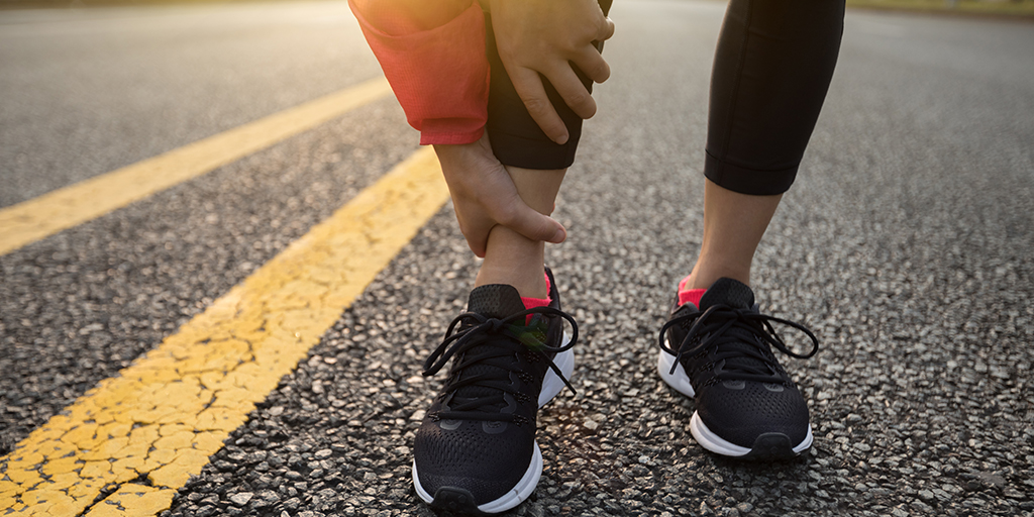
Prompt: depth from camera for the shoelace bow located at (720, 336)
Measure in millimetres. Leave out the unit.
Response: 746

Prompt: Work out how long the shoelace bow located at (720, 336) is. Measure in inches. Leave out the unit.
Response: 5.5

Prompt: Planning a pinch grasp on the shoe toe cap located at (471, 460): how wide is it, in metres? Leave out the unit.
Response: 0.087

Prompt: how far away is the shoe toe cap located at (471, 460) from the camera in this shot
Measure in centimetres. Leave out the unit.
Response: 63.7

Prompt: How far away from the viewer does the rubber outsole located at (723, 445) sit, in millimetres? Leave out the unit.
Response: 679

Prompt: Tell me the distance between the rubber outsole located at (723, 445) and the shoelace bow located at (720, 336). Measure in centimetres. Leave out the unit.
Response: 10.6

